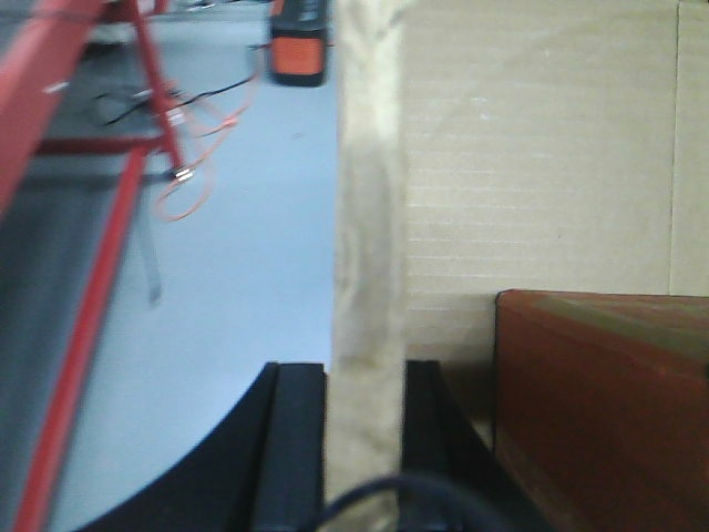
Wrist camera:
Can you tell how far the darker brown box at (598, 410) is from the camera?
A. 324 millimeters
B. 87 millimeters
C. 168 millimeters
C
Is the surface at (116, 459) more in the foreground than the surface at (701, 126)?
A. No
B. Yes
A
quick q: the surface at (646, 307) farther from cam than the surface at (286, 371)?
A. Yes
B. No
A
